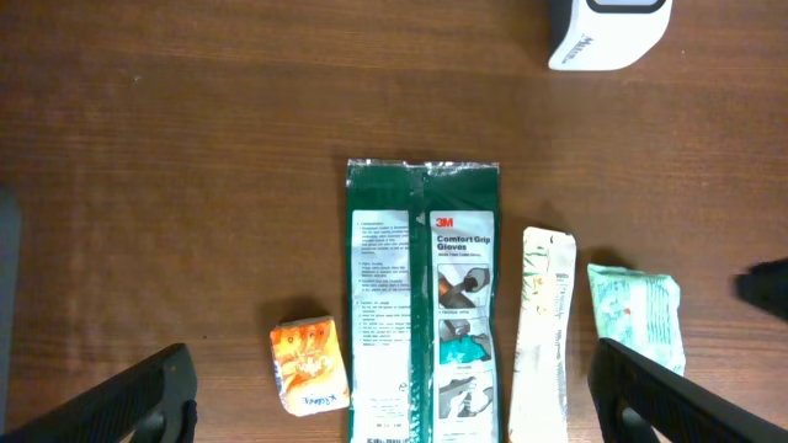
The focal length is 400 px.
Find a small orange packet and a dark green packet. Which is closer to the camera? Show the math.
Small orange packet: at (310, 374), depth: about 32.7 cm
Dark green packet: at (422, 207), depth: about 36.5 cm
Compare the depths: 32.7 < 36.5
Closer to the camera: small orange packet
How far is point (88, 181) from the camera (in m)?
0.343
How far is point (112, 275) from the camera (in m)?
0.341
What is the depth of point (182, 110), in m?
0.355
